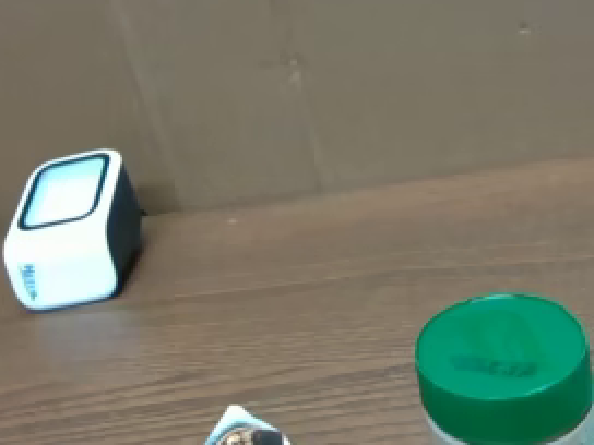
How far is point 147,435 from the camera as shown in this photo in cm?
40.8

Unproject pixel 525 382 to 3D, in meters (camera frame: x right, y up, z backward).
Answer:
(0.081, -0.057, -0.251)

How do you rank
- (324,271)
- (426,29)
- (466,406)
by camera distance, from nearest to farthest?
(466,406), (324,271), (426,29)

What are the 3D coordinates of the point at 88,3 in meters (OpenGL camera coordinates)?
(-0.186, 0.196, -0.632)

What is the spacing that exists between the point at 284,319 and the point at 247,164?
23.1 cm

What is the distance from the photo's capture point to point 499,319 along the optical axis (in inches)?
11.21

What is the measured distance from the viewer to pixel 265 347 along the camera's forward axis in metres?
0.458

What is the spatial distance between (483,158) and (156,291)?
0.301m

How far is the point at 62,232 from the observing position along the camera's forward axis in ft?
1.841

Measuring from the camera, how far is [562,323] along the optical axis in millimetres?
272

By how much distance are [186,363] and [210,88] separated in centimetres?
27.9

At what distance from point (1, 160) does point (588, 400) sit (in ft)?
2.142

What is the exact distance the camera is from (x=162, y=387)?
0.449 metres

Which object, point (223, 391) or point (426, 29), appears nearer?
point (223, 391)

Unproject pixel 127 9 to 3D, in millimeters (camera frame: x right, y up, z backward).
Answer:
(-150, 189, -627)

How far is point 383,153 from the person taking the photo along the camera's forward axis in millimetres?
636

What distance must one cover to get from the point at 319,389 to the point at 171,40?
0.363m

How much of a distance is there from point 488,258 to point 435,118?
6.59 inches

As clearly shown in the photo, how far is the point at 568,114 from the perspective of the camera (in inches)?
22.87

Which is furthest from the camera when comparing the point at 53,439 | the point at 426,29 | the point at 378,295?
the point at 426,29

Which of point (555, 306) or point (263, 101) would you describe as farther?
point (263, 101)

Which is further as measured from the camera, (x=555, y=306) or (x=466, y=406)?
(x=555, y=306)

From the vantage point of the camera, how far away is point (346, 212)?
61.3cm
